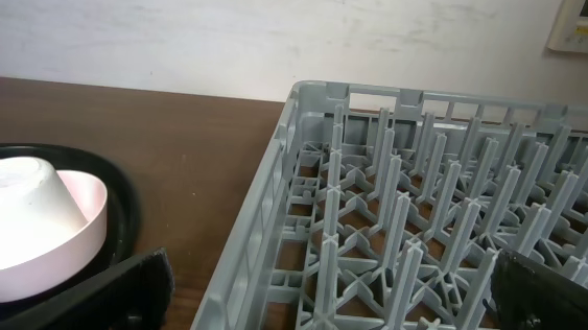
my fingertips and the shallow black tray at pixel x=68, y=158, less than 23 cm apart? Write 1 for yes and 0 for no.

0

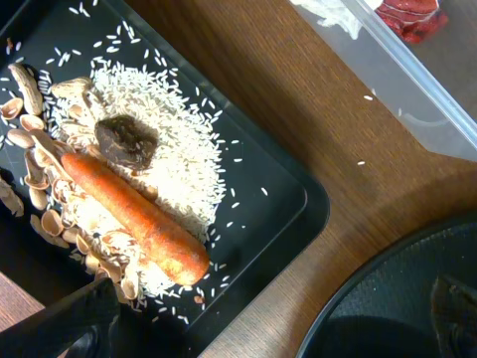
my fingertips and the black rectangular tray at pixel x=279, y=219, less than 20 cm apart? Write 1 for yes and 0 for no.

1

